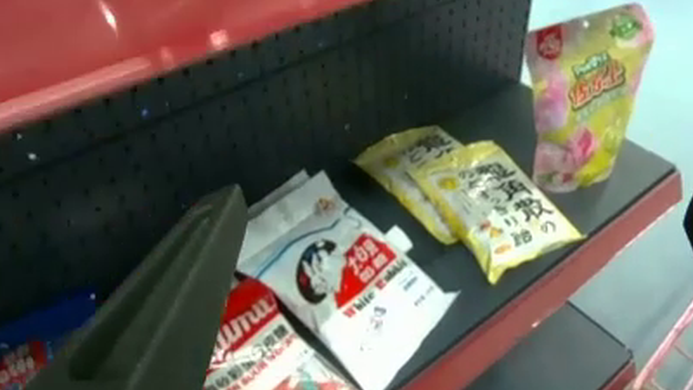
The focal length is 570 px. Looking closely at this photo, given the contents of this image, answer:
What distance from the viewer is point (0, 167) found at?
512 millimetres

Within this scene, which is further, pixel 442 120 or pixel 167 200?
pixel 442 120

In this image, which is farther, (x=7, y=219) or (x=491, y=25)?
(x=491, y=25)

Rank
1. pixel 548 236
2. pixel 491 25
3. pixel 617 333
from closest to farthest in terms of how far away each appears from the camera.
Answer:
pixel 548 236, pixel 491 25, pixel 617 333

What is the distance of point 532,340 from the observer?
0.938 meters

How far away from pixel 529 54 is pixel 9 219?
518 mm

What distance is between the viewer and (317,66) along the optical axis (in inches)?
25.34

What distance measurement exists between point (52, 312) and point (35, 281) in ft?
0.115

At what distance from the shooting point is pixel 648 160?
0.699 meters

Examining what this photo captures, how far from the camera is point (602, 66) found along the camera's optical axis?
2.000 ft

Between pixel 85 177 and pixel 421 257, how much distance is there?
0.334 meters

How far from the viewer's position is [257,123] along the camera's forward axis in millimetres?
636

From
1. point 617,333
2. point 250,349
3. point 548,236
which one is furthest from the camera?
point 617,333

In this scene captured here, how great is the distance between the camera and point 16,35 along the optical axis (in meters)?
0.181

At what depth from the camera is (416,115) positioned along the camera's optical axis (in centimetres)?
77.2

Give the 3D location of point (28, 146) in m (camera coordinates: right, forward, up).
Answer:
(-0.262, 0.516, 0.039)

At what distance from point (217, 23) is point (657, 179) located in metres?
0.640

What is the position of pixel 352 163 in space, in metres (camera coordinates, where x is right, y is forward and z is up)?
(0.011, 0.738, 0.038)

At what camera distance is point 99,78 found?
191 mm

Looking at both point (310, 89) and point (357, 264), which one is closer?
point (357, 264)

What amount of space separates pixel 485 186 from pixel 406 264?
0.156m

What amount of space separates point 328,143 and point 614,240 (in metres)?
0.366

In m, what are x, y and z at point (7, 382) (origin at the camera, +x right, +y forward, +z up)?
(-0.285, 0.512, -0.161)
